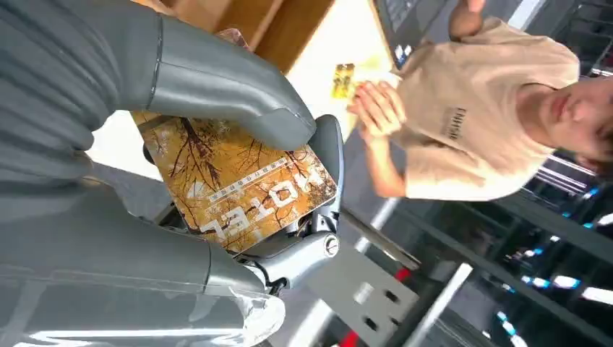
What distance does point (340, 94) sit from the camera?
0.540 m

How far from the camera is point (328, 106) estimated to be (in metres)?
0.550

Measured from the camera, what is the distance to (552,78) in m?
0.641

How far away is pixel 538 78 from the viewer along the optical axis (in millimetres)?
647

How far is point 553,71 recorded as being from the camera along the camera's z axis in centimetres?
64.1

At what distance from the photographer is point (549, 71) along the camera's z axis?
0.643 m

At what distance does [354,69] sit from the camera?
1.775 ft
